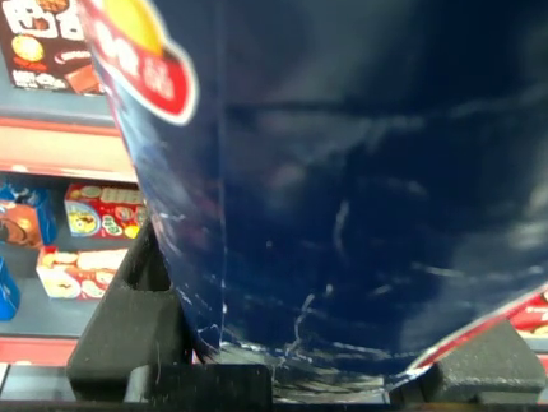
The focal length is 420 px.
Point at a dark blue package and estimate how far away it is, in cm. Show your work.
Pixel: (5, 209)
Edges: (1, 241), (9, 183)
Span in pixels = √((9 − 1)² + (241 − 183)²) = 59 px
Actual span ≈ 9.7 cm
Distance from the camera = focal length × actual span ÷ span in pixels = 420 × 9.7 ÷ 59 = 69.1 cm
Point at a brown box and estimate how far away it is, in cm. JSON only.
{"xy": [47, 59], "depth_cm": 31.4}
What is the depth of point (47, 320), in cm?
60.1
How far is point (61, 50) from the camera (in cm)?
30.9
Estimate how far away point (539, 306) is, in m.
0.632
